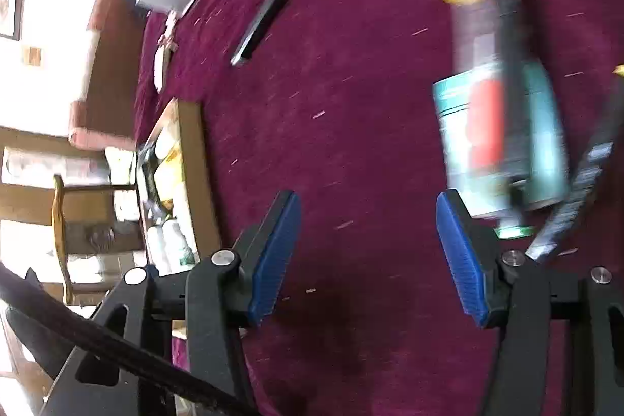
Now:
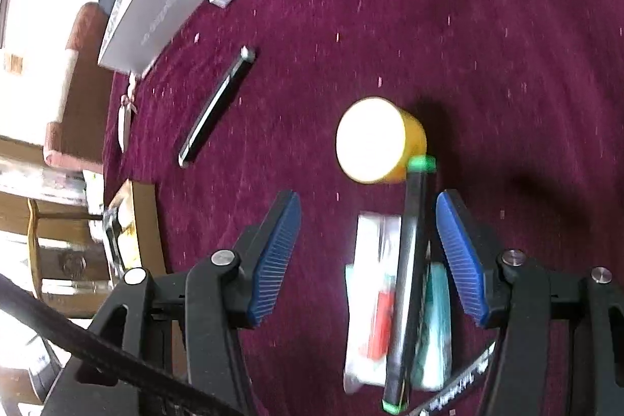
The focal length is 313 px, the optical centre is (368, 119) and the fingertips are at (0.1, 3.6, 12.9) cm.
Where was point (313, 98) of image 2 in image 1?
out of view
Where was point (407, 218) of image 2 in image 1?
[502, 12]
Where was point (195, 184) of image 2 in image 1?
[251, 79]
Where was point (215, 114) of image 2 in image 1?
[276, 6]
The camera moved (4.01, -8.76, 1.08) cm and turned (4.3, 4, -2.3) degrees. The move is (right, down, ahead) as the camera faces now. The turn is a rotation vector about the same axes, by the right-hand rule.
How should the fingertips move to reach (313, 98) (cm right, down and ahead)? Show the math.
Same point in image 1: out of view, so can't triangulate
Depth by eye ≈ 21.6 cm
Right of the camera = (x - centre x) * depth / focal length = (313 - 368) * 21.6 / 313 = -3.8 cm
Down from the camera = (y - centre y) * depth / focal length = (98 - 119) * 21.6 / 313 = -1.4 cm
From the fingertips = (right, down, depth) - fingertips = (-3.8, -1.4, 21.6) - (0.1, 3.6, 12.9) = (-3.9, -5.0, 8.7) cm
Would the fingertips close on that exact spot? no
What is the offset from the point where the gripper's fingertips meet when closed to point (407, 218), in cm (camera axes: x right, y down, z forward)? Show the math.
Same point in image 1: (502, 12)
Lens distortion: too large to triangulate
Depth by eye ≈ 13.6 cm
Right of the camera ≈ 1.7 cm
Down from the camera ≈ 4.5 cm
From the fingertips = (right, down, depth) - fingertips = (1.7, 4.5, 13.6) - (0.1, 3.6, 12.9) = (1.6, 0.9, 0.7) cm
Would the fingertips close on that exact spot? yes
